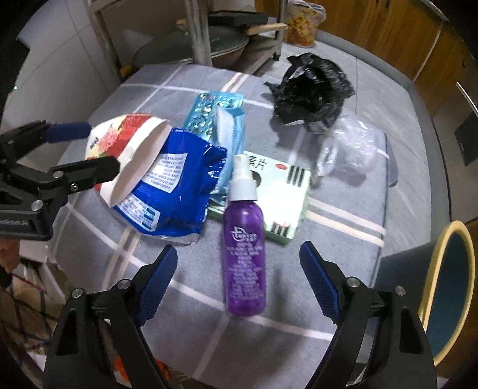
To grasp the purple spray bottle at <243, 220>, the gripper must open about 3.0 centimetres.
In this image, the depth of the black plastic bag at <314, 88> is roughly 16.6 centimetres.
